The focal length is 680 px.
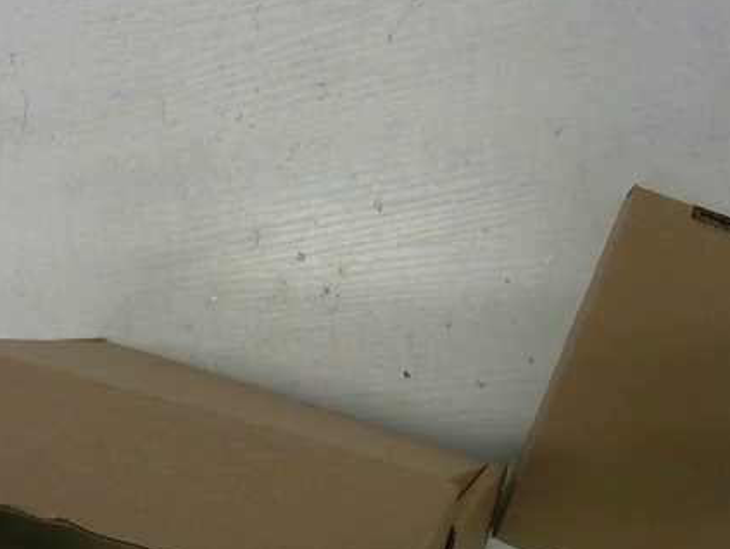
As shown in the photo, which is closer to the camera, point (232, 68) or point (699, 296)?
point (699, 296)

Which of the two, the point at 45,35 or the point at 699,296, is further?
the point at 45,35

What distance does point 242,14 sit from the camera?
25.4cm

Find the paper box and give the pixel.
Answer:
(171, 458)

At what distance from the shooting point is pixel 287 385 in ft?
0.884

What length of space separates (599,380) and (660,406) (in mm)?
19

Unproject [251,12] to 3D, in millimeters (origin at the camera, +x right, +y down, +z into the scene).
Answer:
(-42, -96, 254)

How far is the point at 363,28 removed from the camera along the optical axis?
9.65 inches

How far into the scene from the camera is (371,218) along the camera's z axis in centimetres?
25.3

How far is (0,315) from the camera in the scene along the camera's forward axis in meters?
0.294

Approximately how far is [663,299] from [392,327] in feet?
0.330

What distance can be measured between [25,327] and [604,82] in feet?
0.819

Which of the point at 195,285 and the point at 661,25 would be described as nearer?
the point at 661,25

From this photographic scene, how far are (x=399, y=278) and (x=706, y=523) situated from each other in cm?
12.9

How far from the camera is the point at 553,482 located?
0.204 meters

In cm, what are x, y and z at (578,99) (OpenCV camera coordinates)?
(7.4, -6.1, 23.2)

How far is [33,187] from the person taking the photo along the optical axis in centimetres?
28.2

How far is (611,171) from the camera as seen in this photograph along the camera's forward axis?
0.232 m

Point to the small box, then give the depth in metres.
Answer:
(687, 406), 0.192 metres
